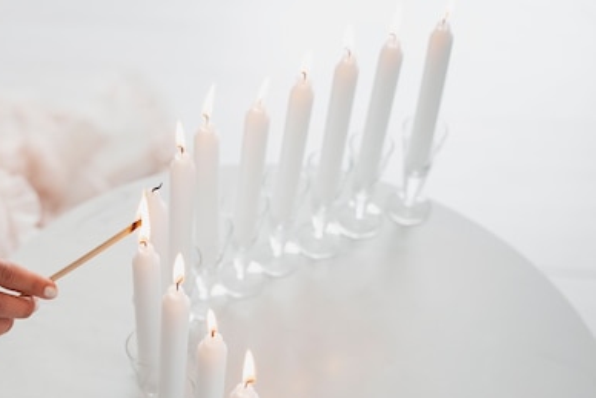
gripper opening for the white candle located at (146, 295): 0.02 m
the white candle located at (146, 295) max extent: 0.14 m
